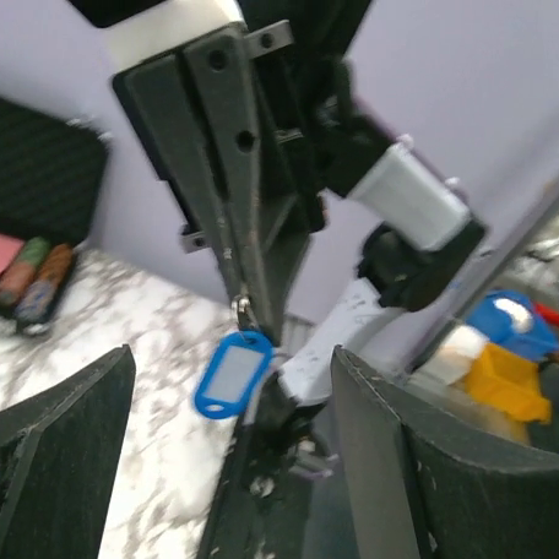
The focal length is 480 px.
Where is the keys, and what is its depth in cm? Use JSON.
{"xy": [234, 374], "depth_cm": 18.9}
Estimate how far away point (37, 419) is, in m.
0.090
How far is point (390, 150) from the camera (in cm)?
35.7
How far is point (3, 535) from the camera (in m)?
0.073
